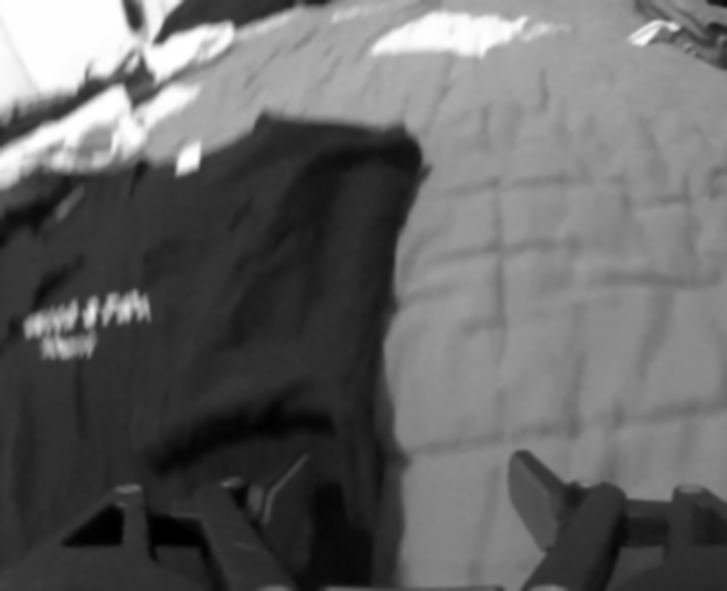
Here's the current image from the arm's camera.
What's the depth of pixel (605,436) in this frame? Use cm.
14.4 centimetres
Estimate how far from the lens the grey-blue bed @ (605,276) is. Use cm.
19.5 centimetres
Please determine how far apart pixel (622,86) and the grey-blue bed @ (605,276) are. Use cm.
24.0 centimetres
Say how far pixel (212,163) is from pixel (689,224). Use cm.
35.8 centimetres
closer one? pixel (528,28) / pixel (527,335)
pixel (527,335)
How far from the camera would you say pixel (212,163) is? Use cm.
38.5 centimetres
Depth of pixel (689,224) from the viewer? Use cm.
19.9 centimetres
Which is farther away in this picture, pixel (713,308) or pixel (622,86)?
pixel (622,86)
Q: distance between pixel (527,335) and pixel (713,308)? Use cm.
8.7 centimetres
